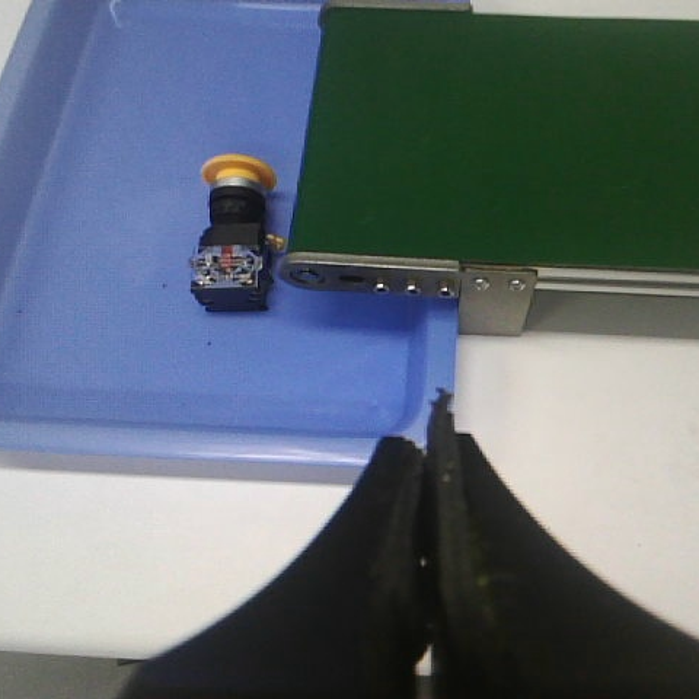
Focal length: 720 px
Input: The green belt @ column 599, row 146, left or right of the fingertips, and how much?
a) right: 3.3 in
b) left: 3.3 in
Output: a
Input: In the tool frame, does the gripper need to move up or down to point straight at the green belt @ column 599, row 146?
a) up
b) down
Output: a
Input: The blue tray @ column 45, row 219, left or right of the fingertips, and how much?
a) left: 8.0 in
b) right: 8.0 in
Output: a
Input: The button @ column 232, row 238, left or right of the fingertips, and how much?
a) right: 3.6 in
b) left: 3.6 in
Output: b
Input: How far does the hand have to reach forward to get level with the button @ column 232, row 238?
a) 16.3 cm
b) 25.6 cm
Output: b
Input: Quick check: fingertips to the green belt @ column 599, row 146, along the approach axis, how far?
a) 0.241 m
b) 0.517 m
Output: a
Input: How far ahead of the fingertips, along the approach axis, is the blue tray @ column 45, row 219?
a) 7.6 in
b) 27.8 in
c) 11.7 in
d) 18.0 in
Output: c
